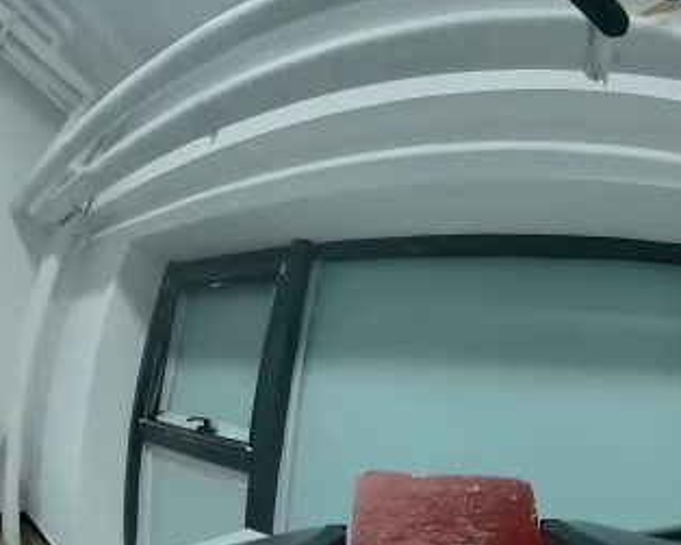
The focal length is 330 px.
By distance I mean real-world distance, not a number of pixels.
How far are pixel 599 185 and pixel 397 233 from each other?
2.330 ft

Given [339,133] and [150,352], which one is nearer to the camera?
[339,133]

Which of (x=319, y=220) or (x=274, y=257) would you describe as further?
(x=274, y=257)

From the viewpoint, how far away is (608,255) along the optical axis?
0.89 metres

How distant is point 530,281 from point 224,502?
153.6 centimetres

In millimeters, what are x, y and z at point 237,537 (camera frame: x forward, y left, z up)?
(674, 309, -628)

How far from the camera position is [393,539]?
75 millimetres

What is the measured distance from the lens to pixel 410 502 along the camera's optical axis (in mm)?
81

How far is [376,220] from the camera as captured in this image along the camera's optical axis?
1212 mm

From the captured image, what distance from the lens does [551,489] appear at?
0.68 metres

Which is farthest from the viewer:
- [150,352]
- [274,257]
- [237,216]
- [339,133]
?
[150,352]

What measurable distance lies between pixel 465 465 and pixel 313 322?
31.92 inches

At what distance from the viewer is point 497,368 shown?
0.94 m

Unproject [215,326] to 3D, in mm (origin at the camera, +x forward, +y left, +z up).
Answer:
(1673, 625, -245)

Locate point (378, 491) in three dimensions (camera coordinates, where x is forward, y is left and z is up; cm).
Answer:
(8.6, -0.8, -6.6)

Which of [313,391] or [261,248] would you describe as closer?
[313,391]

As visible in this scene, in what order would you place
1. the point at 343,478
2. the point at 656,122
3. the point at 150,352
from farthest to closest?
the point at 150,352
the point at 343,478
the point at 656,122

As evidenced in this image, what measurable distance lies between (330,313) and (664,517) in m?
1.41

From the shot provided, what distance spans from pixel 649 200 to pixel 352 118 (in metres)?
0.94

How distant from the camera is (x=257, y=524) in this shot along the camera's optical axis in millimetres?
1004

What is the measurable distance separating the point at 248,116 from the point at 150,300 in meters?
1.15

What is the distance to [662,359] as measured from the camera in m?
0.68

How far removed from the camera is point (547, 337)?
90.1cm
